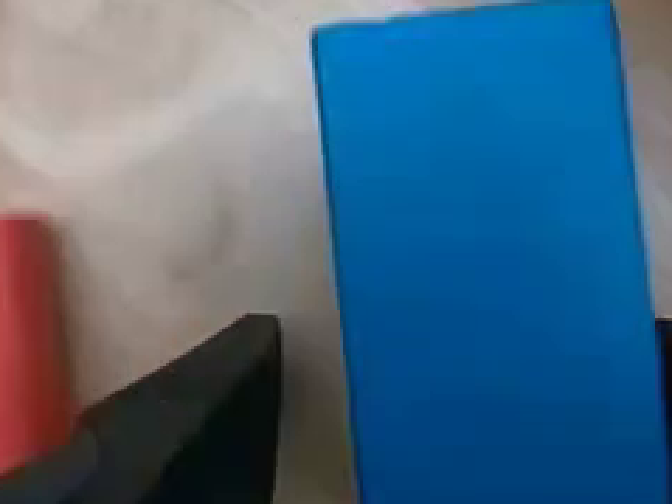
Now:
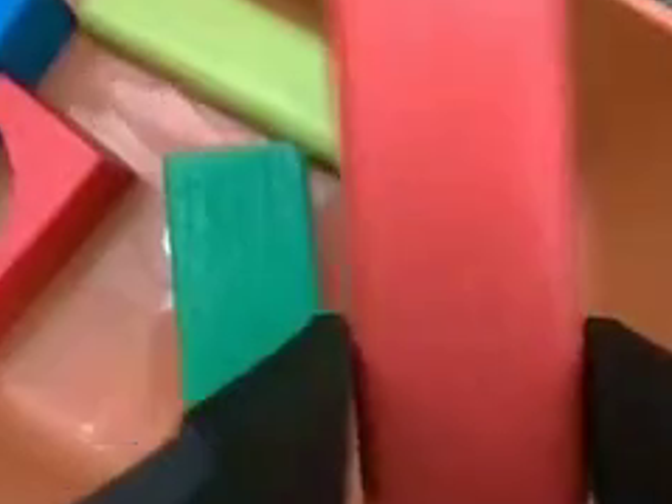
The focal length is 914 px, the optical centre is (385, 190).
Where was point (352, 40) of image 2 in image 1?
moved
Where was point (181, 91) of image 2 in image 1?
out of view
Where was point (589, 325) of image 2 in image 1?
on the gripper
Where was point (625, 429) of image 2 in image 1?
on the gripper
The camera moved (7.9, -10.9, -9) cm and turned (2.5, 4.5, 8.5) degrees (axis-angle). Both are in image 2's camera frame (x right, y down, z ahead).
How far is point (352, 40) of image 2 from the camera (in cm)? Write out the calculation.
In image 1: it moved, so can't triangulate
Estimated depth ≈ 9.3 cm
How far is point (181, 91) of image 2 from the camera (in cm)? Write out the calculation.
In image 1: out of view, so can't triangulate
Estimated depth ≈ 22.2 cm
